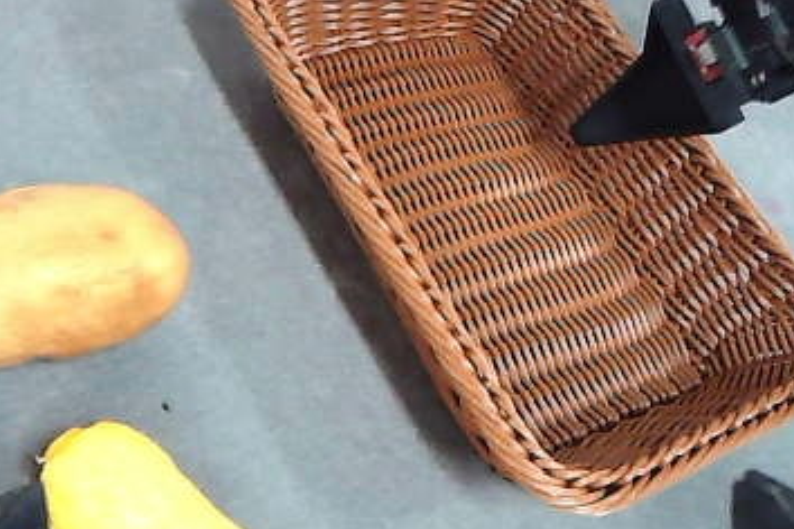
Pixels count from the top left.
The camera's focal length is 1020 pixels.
Turn this picture through a full turn: is the potato at (50, 276) then on the right or left of it?
left
Which side edge of the image, right or left, would the potato at (50, 276) reach first if pushed sideways along the shortest route out?
left
